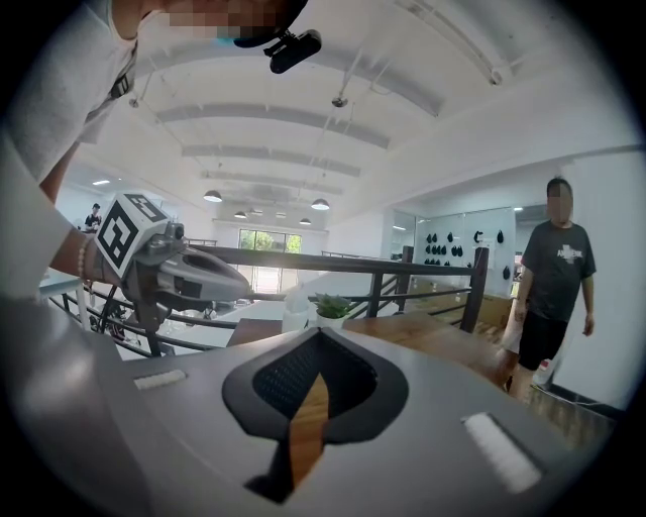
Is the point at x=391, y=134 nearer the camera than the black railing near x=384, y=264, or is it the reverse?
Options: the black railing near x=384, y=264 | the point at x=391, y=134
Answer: the black railing near x=384, y=264
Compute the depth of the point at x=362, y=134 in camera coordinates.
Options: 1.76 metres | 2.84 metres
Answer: 2.84 metres
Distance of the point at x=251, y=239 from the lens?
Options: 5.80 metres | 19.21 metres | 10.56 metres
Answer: 5.80 metres
